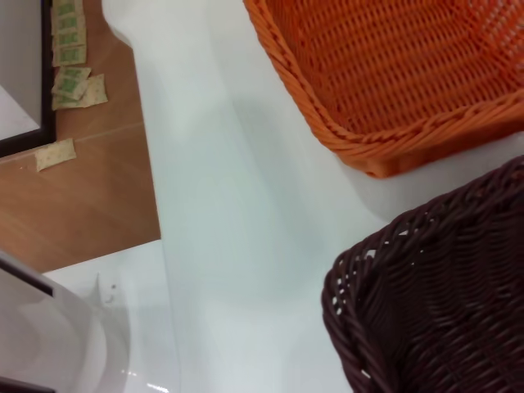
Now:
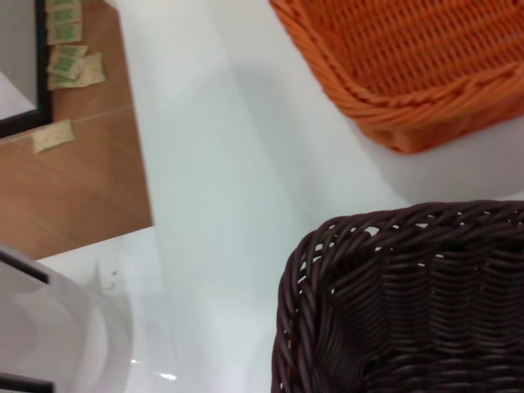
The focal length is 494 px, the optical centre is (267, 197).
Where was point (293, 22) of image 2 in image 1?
[286, 71]
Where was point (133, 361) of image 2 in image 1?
[129, 373]
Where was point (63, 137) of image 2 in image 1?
[65, 156]
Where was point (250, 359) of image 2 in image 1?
[244, 356]
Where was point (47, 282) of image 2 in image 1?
[52, 294]
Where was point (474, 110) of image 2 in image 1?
[431, 146]
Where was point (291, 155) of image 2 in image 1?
[282, 179]
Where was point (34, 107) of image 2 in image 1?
[38, 127]
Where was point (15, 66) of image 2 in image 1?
[20, 87]
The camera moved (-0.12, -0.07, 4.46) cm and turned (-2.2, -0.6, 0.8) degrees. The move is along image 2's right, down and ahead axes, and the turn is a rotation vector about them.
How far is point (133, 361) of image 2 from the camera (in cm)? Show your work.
Same point in image 1: (129, 373)
Lens distortion: small
Corrected for the turn = (129, 373) rotated by (2.2, 0.6, -0.8) degrees = (139, 353)
Shift in y = 353 - 361 = -8 px, too small to triangulate
Estimated depth ~ 77.4 cm
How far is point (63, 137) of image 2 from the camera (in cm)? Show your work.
Same point in image 1: (65, 156)
Lens distortion: small
Corrected for the turn = (65, 156) rotated by (2.2, 0.6, -0.8) degrees = (70, 140)
Shift in x = 70 - 63 = 7 px, too small to triangulate
Estimated depth ~ 131.4 cm
